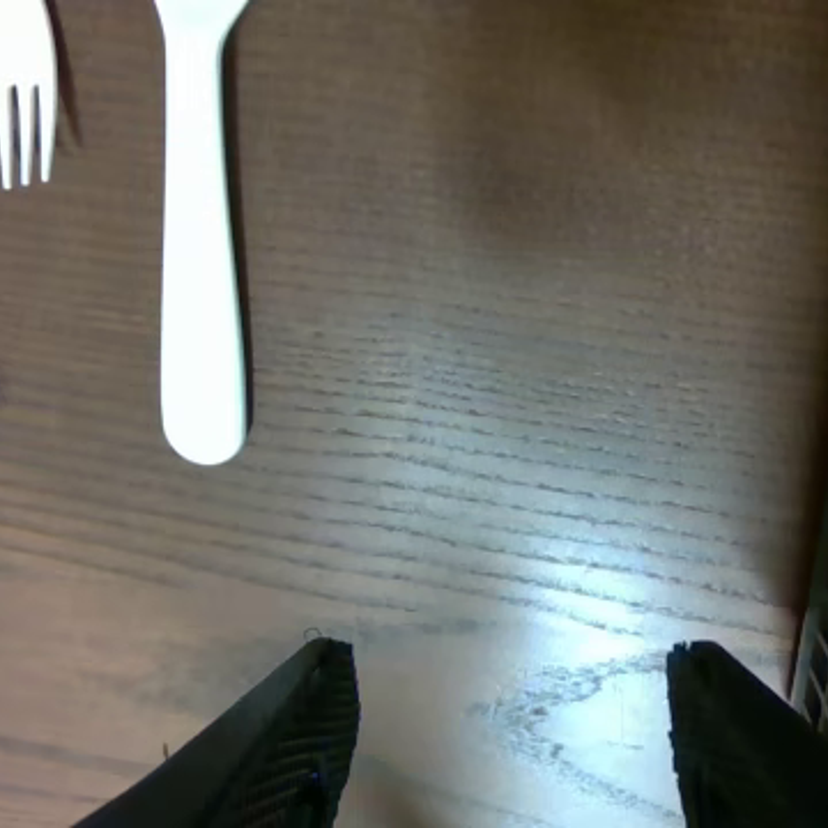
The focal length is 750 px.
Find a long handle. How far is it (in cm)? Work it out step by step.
Position in the image: (203, 359)
Edges: (164, 250), (231, 250)
Size in the image = 231 - 164 = 67 px
Physical size ~ 1.7 cm
Distance = focal length * physical size / size in the image = 750 * 1.7 / 67 = 19.0 cm
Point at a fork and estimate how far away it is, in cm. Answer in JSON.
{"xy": [14, 77], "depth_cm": 17.3}
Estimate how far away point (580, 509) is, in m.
0.21
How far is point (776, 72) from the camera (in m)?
0.17
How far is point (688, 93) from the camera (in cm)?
17.1
